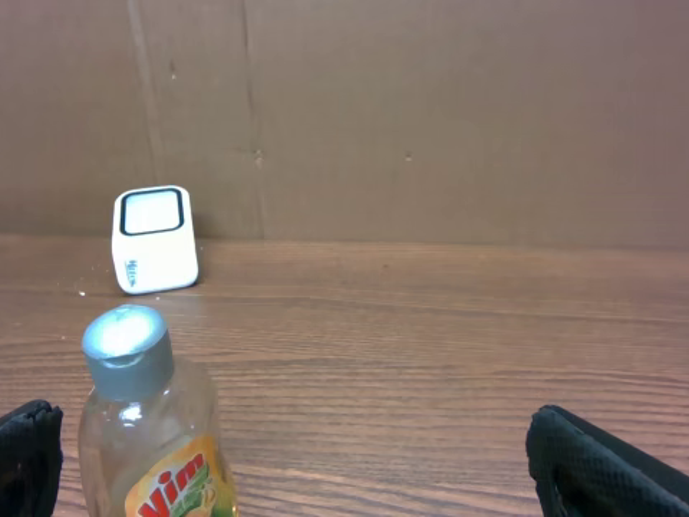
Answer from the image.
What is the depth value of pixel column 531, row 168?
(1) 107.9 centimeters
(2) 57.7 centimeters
2
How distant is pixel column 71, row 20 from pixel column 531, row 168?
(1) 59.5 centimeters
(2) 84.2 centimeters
1
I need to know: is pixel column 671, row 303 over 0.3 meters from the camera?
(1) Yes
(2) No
1
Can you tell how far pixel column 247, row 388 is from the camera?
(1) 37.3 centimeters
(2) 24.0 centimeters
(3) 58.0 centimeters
1
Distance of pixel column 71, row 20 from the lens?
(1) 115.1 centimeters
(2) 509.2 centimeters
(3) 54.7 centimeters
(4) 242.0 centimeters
3
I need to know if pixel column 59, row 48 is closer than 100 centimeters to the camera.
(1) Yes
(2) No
1
